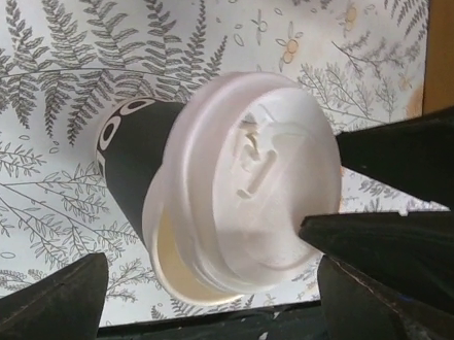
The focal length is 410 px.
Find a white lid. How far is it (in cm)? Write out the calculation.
Position in the image: (252, 163)
Endpoints: (220, 77), (282, 280)
Size in pixels = sqrt((282 - 220)^2 + (280 - 77)^2) = 212 px
Actual size: about 8.4 cm
Depth = focal length * actual size / size in pixels = 410 * 8.4 / 212 = 16.2 cm
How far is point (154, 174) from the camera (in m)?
0.162
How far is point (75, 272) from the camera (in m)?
0.121
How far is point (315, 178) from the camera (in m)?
0.171
